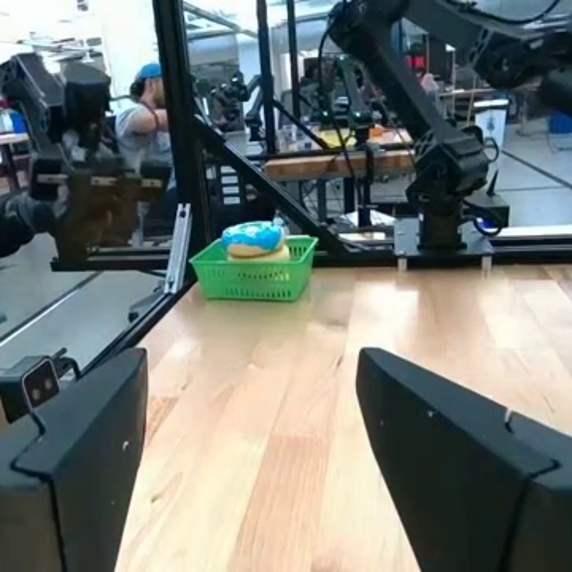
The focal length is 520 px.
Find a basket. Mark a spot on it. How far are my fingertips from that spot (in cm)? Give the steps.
Where the fingertips would meet: at (260, 369), depth ≈ 10.9 cm
Basket: at (232, 280), depth ≈ 65.6 cm
Forward = object depth − fingertip depth = 65.6 − 10.9 = 54.7 cm
Right of the fingertips ≈ 1.7 cm
Down from the fingertips ≈ -2.0 cm
Distance = √(forward² + right² + down²) = √(54.7² + 1.7² + (-2.0)²) = 54.8 cm
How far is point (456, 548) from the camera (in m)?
0.072
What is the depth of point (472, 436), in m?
0.067
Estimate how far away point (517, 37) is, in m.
0.563
